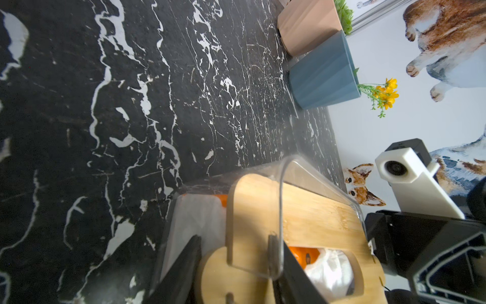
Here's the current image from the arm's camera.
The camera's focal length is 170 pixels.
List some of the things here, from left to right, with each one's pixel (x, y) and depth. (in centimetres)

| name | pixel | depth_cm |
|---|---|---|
| pink flower pot | [303, 25] | 38.0 |
| blue flower pot | [325, 76] | 34.1 |
| white plastic bag | [331, 273] | 13.6 |
| green plant | [345, 14] | 36.3 |
| yellow flower | [391, 94] | 38.9 |
| yellow flower | [392, 83] | 37.6 |

